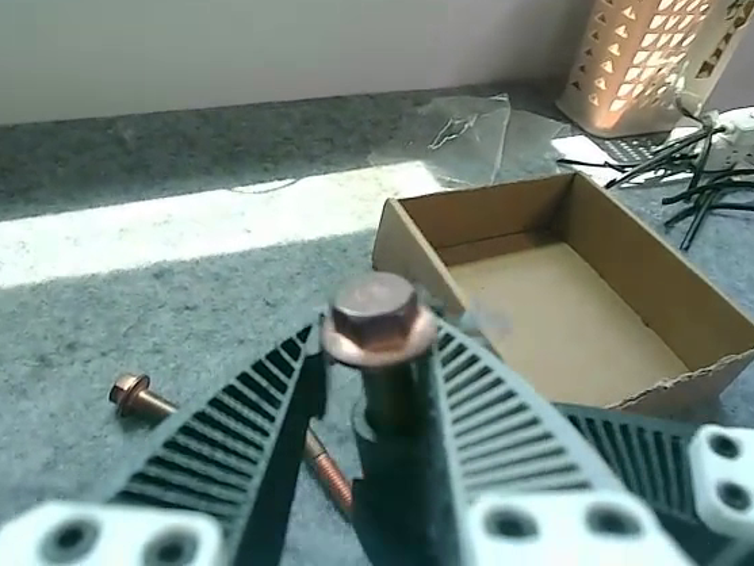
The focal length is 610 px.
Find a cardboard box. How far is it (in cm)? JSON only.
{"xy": [582, 298], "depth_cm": 38.5}
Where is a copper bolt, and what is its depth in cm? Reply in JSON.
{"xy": [131, 396], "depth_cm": 26.8}
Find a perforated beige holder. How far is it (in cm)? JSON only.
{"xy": [666, 25], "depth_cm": 50.1}
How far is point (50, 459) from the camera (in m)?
0.25
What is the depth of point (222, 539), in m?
0.08
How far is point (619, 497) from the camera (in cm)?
7.7
